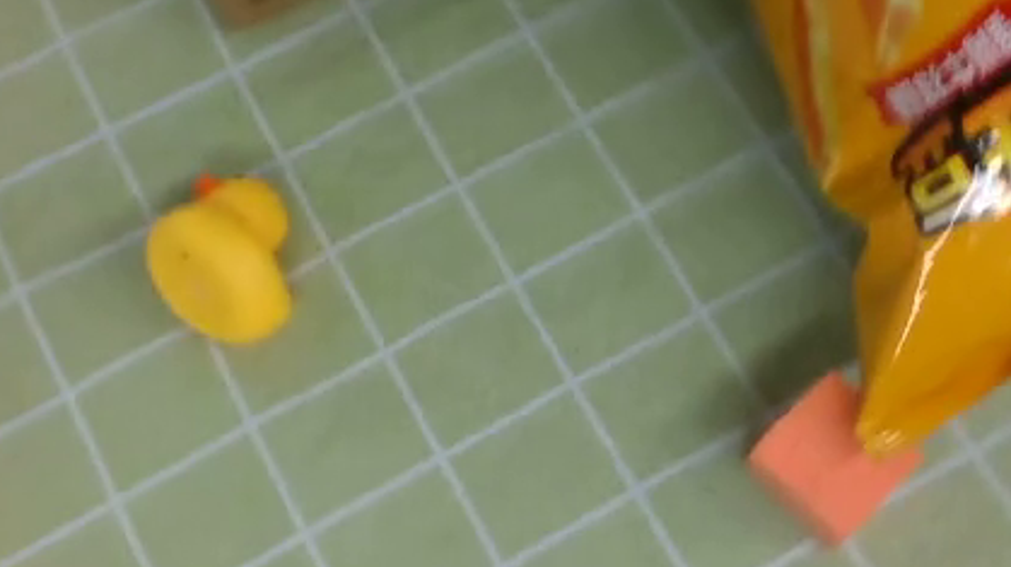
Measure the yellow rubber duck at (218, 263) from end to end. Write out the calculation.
Real size ≈ 5.2 cm
Edges: (216, 179), (221, 340)
Size in pixels = √((221 − 216)² + (340 − 179)²) = 161 px
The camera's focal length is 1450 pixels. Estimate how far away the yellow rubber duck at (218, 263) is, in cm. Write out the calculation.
Distance = focal length × real size ÷ size in pixels = 1450 × 5.2 ÷ 161 = 46.8 cm
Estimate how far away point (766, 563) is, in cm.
44.3
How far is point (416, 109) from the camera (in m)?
0.506
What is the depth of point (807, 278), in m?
0.474
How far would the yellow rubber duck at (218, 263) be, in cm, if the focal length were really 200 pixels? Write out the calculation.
Distance = focal length × real size ÷ size in pixels = 200 × 5.2 ÷ 161 = 6.5 cm
